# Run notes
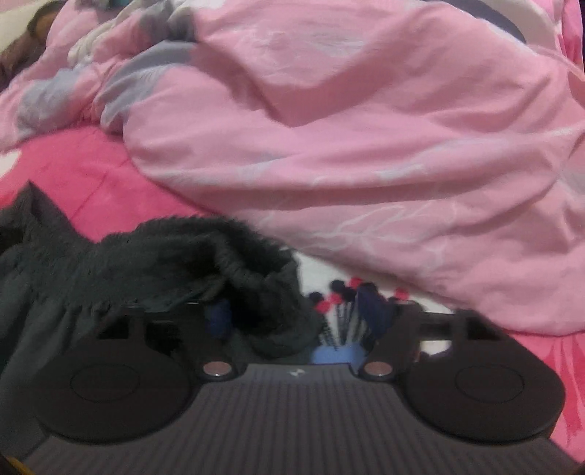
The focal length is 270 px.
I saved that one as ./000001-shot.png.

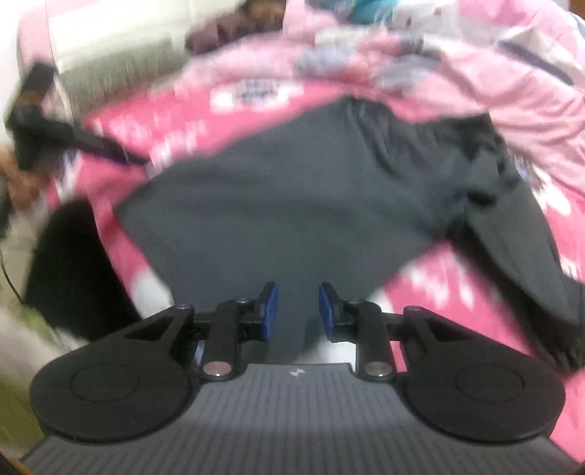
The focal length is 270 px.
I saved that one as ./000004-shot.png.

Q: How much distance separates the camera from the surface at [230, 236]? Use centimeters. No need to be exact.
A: 25 centimetres
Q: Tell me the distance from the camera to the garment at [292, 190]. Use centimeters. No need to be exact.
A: 29 centimetres
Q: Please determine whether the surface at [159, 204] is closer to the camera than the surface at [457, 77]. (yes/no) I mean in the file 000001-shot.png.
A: No
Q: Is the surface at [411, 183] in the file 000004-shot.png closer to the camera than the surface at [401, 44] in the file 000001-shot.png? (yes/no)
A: No
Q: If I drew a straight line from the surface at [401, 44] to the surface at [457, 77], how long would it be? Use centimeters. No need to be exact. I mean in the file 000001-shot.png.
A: 5 centimetres
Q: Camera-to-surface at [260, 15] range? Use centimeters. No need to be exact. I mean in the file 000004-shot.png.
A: 85 centimetres
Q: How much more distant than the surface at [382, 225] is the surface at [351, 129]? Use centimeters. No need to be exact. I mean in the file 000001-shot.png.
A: 2 centimetres
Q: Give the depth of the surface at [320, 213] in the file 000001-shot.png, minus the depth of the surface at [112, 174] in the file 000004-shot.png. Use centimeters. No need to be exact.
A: -18 centimetres
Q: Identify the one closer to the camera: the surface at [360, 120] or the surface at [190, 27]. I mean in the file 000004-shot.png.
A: The surface at [360, 120]
